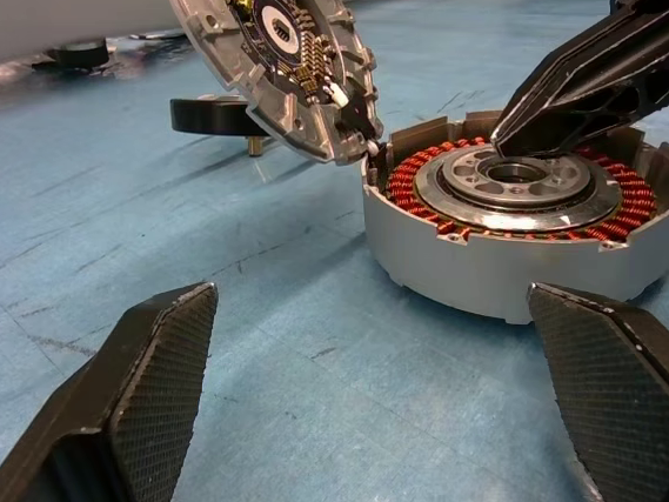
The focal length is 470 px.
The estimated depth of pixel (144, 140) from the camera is twenty-nine centimetres.
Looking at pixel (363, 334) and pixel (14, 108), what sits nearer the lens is pixel (363, 334).
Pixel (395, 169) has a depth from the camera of sixteen centimetres.
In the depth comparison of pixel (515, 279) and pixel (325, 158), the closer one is pixel (515, 279).
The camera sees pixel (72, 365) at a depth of thirteen centimetres.
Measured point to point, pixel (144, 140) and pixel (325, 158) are nineteen centimetres apart.
